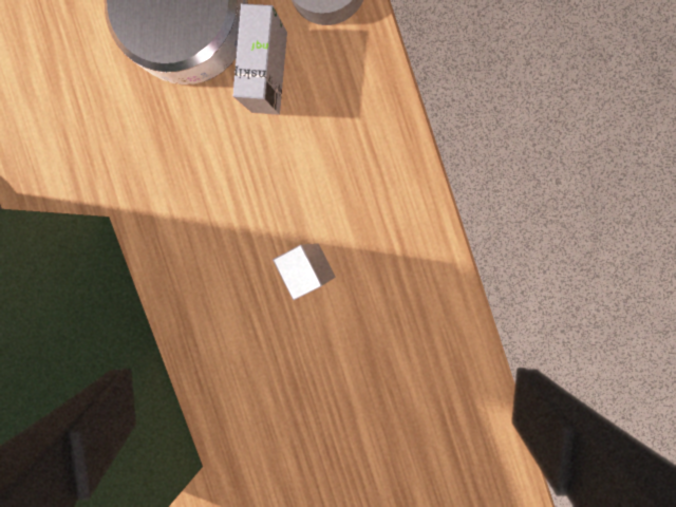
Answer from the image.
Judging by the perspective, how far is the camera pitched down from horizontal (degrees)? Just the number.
83
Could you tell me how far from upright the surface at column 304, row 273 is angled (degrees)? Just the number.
90
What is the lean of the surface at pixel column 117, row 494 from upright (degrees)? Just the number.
0
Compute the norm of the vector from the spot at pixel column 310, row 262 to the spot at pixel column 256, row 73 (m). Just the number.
0.12
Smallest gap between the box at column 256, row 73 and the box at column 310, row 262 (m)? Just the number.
0.09
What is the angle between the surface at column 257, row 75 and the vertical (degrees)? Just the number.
90
